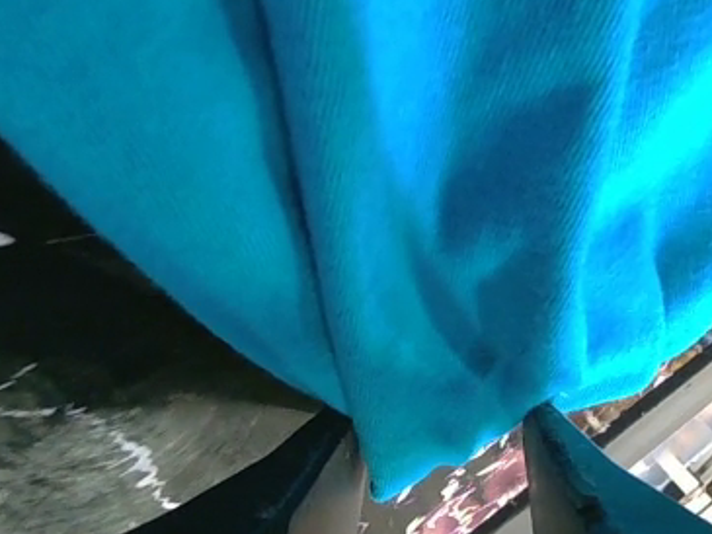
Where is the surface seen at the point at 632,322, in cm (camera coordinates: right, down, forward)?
(4.7, 0.9, 12.4)

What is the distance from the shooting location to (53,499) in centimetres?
11.5

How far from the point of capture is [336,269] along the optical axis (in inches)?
3.61

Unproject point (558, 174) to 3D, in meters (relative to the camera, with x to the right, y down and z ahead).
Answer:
(0.025, -0.011, 0.093)

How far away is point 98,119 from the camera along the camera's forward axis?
0.070 meters

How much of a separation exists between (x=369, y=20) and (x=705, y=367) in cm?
37.9

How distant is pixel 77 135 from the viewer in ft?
0.233

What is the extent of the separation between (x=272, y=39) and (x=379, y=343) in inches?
1.85

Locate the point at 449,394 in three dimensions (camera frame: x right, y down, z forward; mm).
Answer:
(15, 21, 121)

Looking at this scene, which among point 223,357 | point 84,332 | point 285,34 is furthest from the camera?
point 223,357

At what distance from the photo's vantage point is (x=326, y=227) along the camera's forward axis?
3.43 inches

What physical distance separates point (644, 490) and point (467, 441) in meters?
0.043

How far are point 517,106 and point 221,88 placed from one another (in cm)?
3.4

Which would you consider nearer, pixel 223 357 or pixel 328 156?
pixel 328 156

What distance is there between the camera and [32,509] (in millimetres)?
113

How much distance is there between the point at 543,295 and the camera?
107 mm

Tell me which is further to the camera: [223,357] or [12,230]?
[223,357]

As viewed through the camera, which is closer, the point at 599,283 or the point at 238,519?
the point at 238,519

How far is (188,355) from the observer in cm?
10.9

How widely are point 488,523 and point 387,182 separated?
31.1 cm

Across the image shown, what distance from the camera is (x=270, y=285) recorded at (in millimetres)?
93

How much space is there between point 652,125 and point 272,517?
0.068m

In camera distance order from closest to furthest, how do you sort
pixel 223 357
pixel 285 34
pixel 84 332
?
pixel 285 34
pixel 84 332
pixel 223 357
